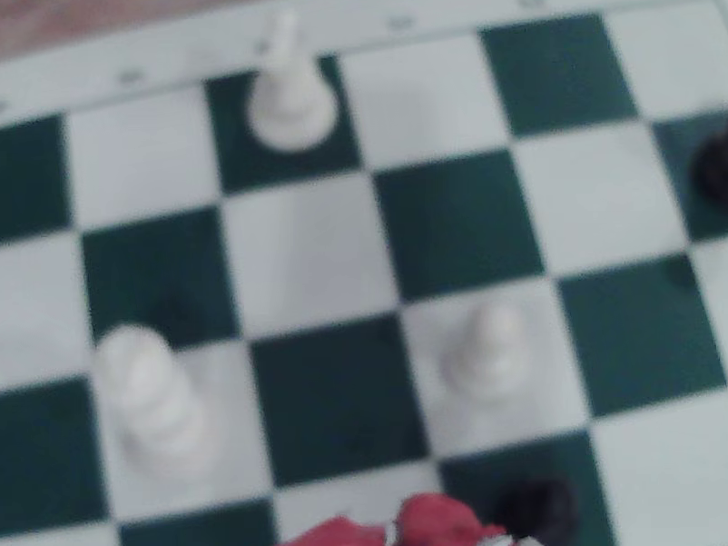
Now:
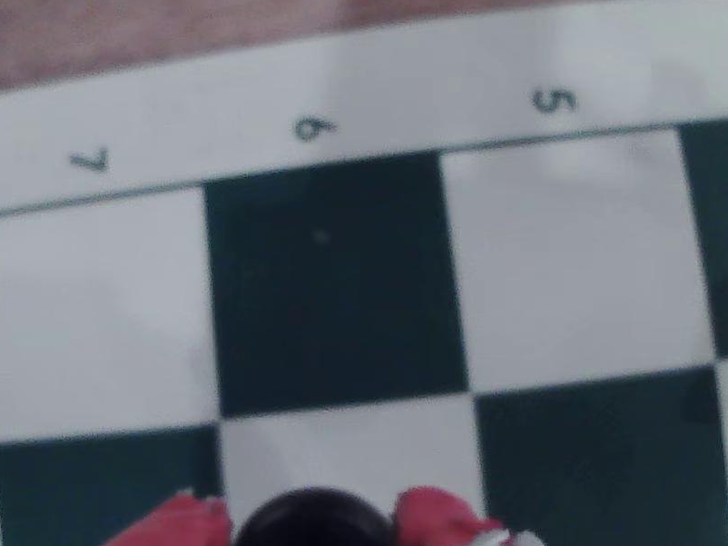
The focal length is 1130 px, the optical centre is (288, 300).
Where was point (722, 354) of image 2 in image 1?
[234, 197]
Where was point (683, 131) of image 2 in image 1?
[215, 81]
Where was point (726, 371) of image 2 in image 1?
[237, 205]
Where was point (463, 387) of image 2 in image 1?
[79, 230]
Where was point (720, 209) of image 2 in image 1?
[235, 119]
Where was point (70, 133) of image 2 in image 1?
out of view
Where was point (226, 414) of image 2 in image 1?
out of view
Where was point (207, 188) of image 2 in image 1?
out of view
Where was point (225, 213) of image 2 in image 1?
out of view
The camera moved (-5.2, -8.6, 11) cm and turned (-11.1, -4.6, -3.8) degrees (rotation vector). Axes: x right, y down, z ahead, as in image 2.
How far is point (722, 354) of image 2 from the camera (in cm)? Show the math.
Same point in image 1: (234, 197)
Lens distortion: too large to triangulate
Estimated depth ~ 15.7 cm
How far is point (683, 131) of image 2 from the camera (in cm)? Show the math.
Same point in image 1: (215, 81)
Lens distortion: too large to triangulate
Estimated depth ~ 16.5 cm
